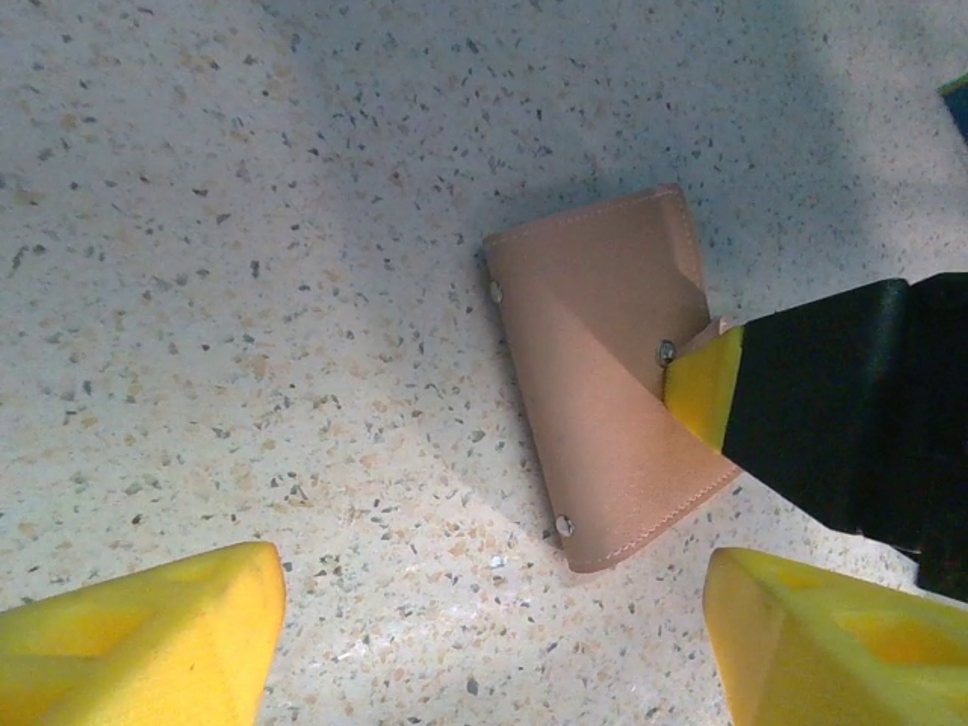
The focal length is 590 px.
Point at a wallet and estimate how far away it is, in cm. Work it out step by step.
Position in the image: (596, 286)
Endpoints: (578, 210), (666, 528)
Span in the image = √((666 - 578)² + (528 - 210)²) = 330 px
Real span ≈ 10.4 cm
Depth = focal length · real span / span in the image = 590 · 10.4 / 330 = 18.6 cm
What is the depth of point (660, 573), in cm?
20.7
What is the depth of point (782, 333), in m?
0.145
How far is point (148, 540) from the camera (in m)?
0.135
